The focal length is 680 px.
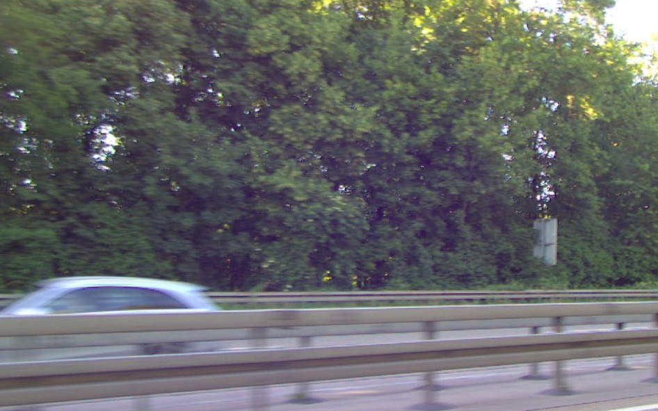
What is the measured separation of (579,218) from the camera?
33191 millimetres

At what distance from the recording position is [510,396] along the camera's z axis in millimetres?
7361

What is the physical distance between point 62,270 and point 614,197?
2811cm

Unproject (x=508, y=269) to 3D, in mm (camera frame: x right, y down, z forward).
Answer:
(7848, 2673, 29525)

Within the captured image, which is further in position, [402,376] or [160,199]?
[160,199]

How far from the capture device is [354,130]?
25808 mm

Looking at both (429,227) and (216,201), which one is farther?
(429,227)

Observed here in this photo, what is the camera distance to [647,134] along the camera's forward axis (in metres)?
35.2

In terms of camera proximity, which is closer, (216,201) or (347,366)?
(347,366)

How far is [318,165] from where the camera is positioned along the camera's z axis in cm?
2664

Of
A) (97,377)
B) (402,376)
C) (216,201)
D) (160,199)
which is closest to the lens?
(97,377)

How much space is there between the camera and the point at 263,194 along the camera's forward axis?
24.4m

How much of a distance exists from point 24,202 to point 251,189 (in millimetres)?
7505

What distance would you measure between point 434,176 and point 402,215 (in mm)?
2232

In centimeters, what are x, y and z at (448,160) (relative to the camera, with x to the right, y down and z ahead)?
(495, -177, 2842)

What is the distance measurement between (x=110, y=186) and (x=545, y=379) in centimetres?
1665

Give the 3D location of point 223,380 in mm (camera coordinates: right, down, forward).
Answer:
(-901, 1437, 5799)

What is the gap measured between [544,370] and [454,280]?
18.3m

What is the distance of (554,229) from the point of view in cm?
3234

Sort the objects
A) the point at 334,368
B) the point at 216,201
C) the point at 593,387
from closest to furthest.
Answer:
the point at 334,368, the point at 593,387, the point at 216,201

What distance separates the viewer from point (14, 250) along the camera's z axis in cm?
2022

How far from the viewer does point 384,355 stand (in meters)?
6.71

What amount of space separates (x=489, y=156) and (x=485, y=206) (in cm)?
485
